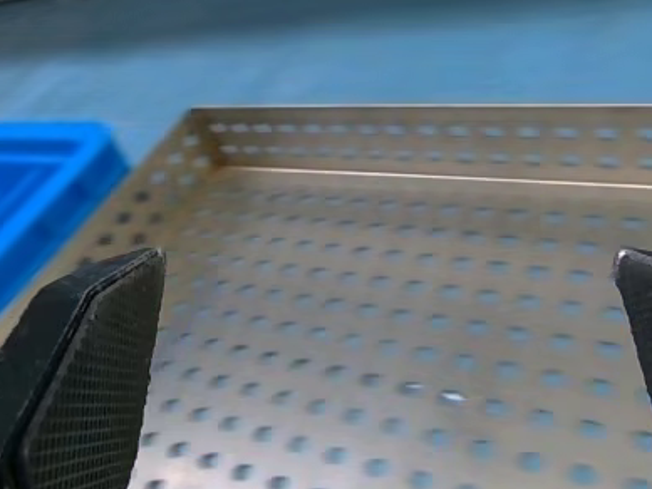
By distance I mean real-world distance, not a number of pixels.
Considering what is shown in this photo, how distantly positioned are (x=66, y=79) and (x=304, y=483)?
0.420 metres

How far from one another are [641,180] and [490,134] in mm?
59

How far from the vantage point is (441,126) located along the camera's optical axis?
10.78 inches

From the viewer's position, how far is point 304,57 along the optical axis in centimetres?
40.4

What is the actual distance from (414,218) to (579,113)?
0.076m

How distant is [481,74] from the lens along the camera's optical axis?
1.085 feet

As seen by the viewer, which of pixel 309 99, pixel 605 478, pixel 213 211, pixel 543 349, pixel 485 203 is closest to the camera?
pixel 605 478

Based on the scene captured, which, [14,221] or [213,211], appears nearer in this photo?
[14,221]

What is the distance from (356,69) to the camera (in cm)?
37.4

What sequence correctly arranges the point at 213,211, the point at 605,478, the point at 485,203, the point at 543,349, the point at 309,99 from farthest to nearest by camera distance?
1. the point at 309,99
2. the point at 213,211
3. the point at 485,203
4. the point at 543,349
5. the point at 605,478

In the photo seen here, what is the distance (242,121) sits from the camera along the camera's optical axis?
1.072ft

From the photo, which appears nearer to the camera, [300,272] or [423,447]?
[423,447]

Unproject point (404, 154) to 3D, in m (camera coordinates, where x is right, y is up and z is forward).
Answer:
(0.035, 0.040, 0.294)

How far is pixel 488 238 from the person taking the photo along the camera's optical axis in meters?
0.255

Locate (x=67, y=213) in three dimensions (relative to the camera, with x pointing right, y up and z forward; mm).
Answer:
(-114, 13, 287)

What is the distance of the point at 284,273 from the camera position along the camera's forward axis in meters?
0.278

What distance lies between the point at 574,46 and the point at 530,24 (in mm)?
35

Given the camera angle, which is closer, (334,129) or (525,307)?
(525,307)

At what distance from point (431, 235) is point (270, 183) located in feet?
0.312

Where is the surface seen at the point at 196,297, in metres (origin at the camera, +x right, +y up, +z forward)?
(-0.056, -0.023, 0.283)

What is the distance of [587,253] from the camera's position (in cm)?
23.5

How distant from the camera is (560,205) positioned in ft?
0.836

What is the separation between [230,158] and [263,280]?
94 millimetres
